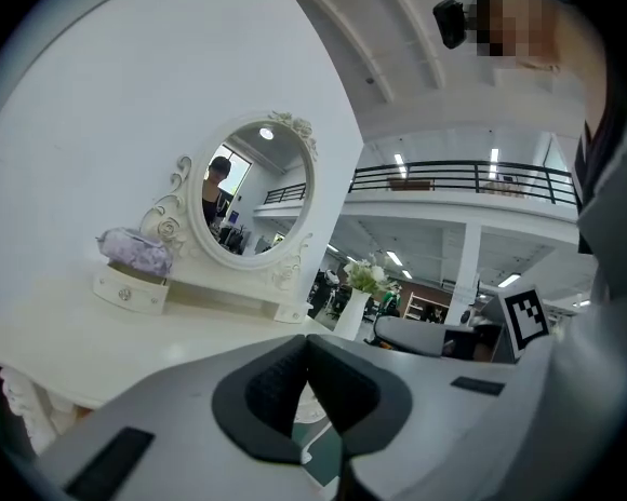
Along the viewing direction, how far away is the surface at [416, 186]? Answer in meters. 2.45
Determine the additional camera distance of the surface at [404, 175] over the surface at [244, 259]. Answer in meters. 2.28
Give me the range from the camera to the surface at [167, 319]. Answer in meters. 0.28
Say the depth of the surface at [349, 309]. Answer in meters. 0.63
